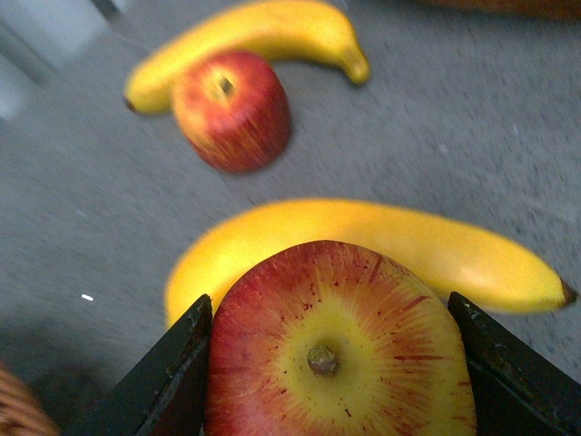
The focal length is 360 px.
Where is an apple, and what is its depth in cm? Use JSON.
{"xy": [331, 341], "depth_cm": 7.8}
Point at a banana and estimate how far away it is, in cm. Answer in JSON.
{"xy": [277, 29], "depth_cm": 26.0}
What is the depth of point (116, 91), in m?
0.347
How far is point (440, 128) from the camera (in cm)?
21.9
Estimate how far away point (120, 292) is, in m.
0.234
